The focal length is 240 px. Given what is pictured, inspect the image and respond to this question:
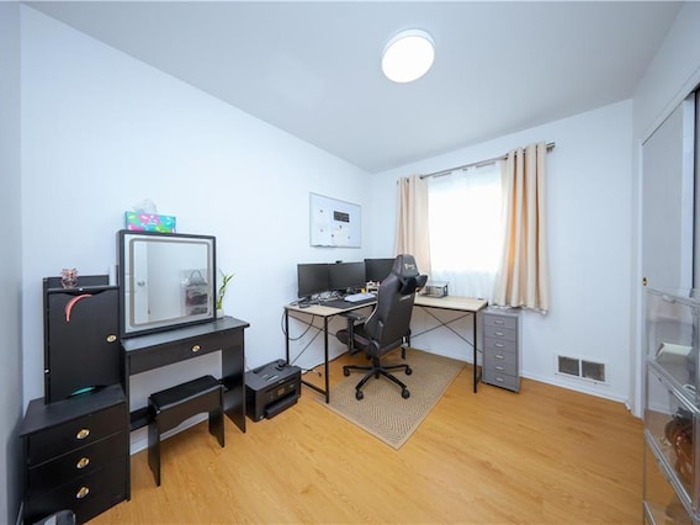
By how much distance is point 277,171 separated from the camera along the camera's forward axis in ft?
7.87

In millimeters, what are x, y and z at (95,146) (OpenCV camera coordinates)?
(-1496, -687, 1472)

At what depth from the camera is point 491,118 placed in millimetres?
2173

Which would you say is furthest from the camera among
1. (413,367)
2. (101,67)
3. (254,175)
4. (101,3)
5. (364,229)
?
(364,229)

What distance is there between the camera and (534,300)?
227cm

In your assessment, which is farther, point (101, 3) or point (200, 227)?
point (200, 227)

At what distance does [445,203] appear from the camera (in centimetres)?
287

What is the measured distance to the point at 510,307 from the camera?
2429mm

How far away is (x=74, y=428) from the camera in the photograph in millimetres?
1154

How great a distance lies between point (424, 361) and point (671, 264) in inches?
83.4

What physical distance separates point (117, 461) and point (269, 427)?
822 mm

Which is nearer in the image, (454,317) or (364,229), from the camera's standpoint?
(454,317)

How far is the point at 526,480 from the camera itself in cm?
133

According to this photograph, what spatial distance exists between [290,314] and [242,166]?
4.79ft

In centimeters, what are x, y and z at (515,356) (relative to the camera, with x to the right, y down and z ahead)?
(153, 87, 215)

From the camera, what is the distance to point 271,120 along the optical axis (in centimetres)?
228

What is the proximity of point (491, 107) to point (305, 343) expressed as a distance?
2.85 m

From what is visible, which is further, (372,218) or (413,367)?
(372,218)

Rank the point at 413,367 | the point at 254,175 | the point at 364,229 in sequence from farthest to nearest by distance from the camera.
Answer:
the point at 364,229 > the point at 413,367 > the point at 254,175

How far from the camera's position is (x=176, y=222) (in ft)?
5.82

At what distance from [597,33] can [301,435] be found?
3.12 m

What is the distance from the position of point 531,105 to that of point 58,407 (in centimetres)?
367

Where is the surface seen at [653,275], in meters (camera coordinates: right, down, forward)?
(2.03, 0.09, 1.53)
